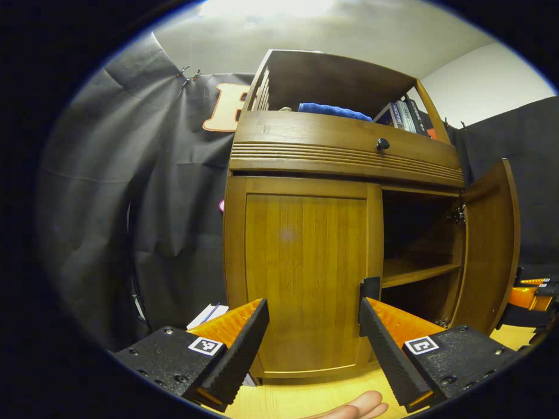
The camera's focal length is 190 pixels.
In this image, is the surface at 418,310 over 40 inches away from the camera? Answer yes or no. No
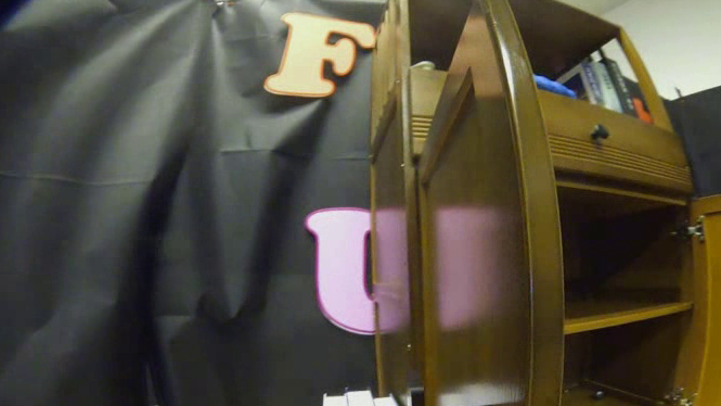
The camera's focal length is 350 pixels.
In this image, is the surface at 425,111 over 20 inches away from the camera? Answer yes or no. No
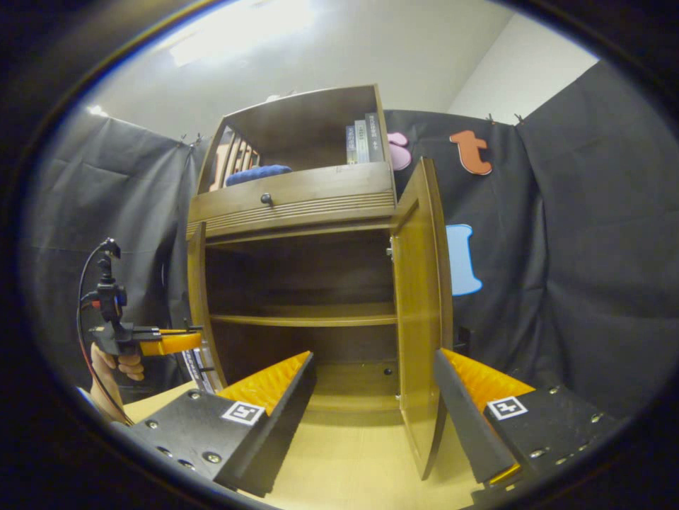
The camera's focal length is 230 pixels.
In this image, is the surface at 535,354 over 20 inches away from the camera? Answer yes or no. Yes
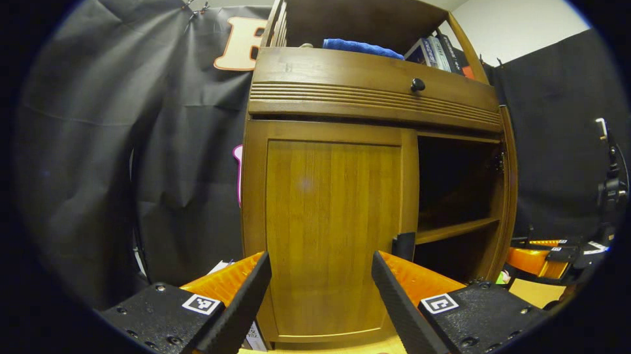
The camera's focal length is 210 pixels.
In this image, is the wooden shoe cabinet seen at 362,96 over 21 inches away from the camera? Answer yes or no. No
